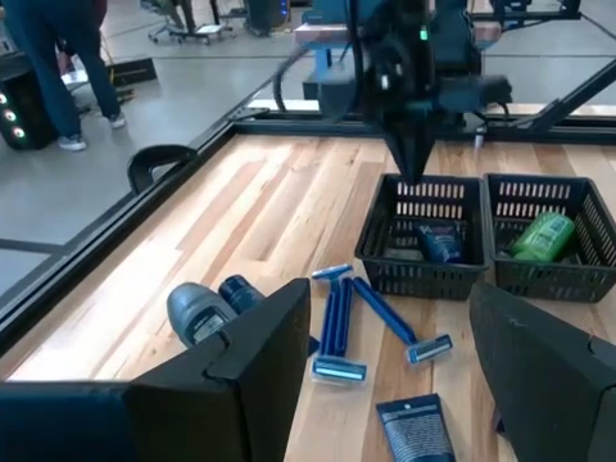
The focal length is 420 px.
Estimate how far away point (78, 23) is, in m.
2.511
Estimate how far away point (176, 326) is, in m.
0.327
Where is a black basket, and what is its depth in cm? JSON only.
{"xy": [448, 199], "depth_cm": 46.2}
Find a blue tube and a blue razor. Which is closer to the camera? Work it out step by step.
Blue tube: pixel (411, 417), depth ≈ 27.7 cm
Blue razor: pixel (422, 350), depth ≈ 31.6 cm
Compare the depths: 27.7 < 31.6
Closer to the camera: blue tube
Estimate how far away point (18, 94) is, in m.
2.718
